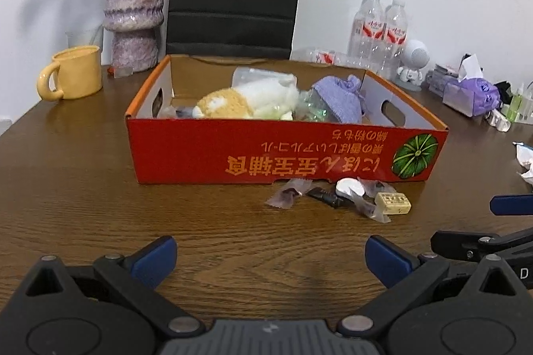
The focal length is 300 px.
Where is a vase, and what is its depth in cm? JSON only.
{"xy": [134, 13], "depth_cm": 48.2}
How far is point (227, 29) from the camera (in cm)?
53.6
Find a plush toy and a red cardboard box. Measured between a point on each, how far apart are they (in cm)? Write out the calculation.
Plush toy: at (264, 99), depth ≈ 31.5 cm
Red cardboard box: at (171, 151), depth ≈ 24.8 cm
Difference across the image ≈ 9.9 cm
Depth difference = 31.5 - 24.8 = 6.7 cm
Distance = √(difference across the image² + depth difference²) = √(9.9² + 6.7²) = 12.0 cm
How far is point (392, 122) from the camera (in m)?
0.40
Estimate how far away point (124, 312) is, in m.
0.06
